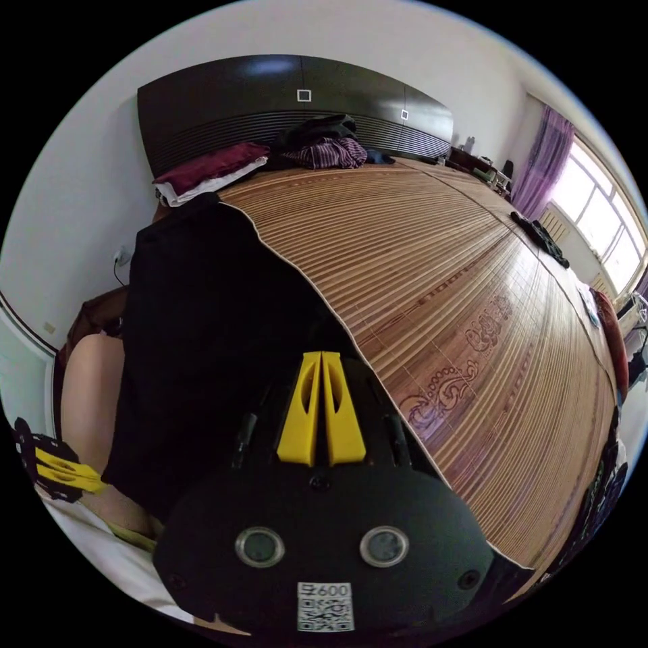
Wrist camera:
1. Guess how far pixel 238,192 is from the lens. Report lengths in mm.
About 479 mm.
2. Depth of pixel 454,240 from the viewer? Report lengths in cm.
Pixel 454,240 sits about 41.4 cm away.
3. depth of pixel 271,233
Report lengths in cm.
35.5 cm or so.
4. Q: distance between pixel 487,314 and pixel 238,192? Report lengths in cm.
Roughly 74.9 cm.
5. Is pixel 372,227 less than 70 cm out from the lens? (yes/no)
yes
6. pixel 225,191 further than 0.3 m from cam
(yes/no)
yes
